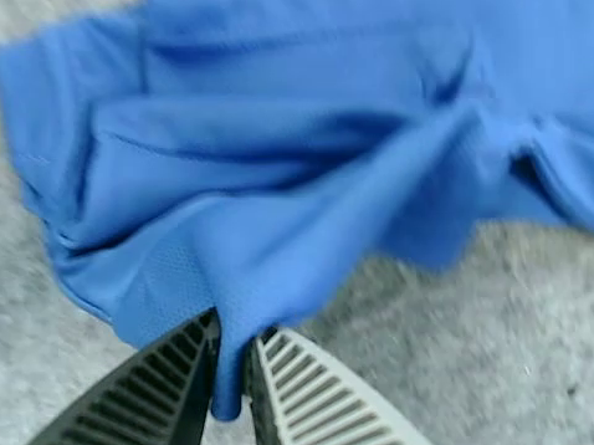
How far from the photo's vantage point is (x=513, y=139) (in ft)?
0.522

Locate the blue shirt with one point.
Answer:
(357, 101)

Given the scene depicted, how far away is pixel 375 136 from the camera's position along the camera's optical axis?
158mm

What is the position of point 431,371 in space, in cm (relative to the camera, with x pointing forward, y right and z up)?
(20.0, 4.6, -5.1)

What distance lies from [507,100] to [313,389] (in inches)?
4.53

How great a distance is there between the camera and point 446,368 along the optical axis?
20.0 cm

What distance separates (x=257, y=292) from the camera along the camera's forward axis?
12.8 centimetres

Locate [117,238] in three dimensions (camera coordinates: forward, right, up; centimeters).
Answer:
(17.2, -5.6, -0.5)

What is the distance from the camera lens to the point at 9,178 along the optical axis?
0.197 m

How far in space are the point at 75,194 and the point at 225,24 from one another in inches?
2.75

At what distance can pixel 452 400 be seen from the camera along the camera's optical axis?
201mm

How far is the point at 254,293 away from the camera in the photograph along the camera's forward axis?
128 mm

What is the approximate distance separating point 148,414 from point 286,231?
61 mm

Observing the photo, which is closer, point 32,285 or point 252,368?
point 252,368

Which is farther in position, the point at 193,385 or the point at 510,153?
the point at 510,153

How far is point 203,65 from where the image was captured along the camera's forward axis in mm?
172

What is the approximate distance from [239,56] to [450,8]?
0.207 feet
